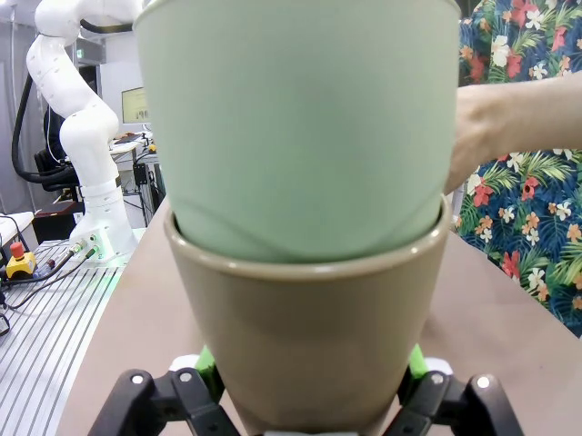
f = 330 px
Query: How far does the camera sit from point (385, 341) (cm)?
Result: 7
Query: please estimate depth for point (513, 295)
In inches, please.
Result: 15
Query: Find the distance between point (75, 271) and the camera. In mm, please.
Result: 734
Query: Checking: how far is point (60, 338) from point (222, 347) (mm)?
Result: 646
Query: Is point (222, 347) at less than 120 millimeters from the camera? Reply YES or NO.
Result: YES
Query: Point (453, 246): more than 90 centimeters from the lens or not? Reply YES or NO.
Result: NO
